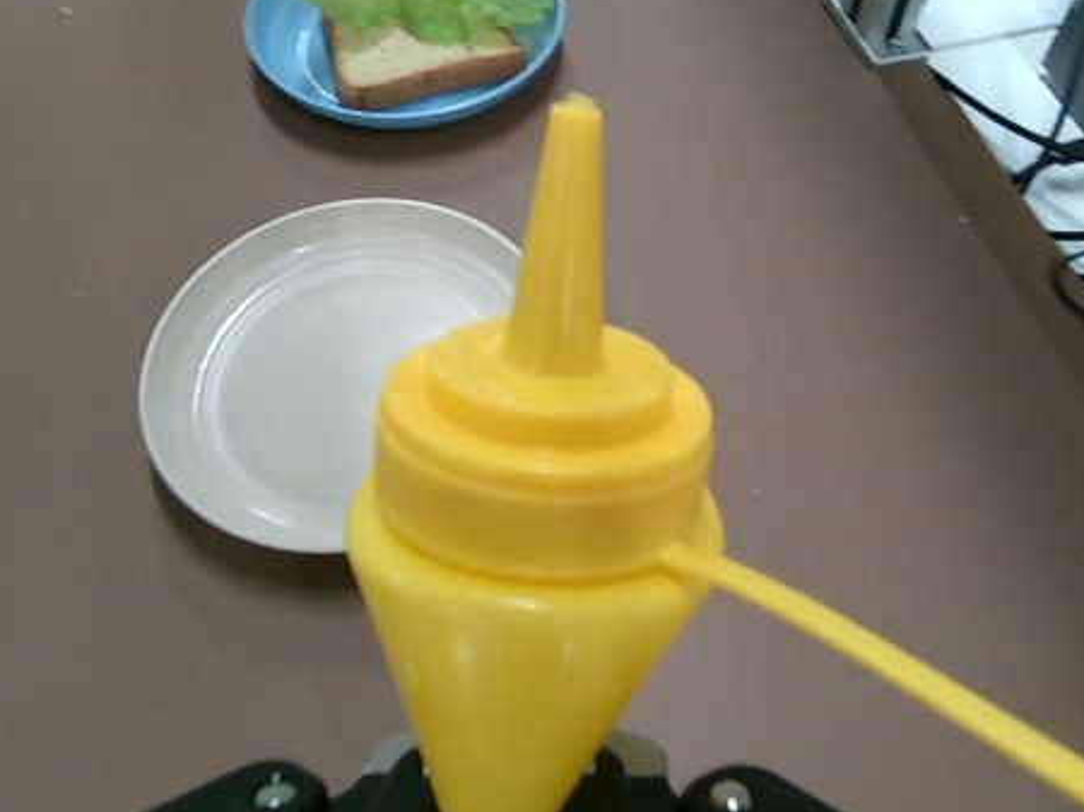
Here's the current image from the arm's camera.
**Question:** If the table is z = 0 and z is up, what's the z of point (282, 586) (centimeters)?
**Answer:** Its height is 0.0 cm.

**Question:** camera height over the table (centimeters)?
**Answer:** The camera is at 39.8 cm.

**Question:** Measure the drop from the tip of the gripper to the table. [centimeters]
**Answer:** I'd estimate 22.8 cm.

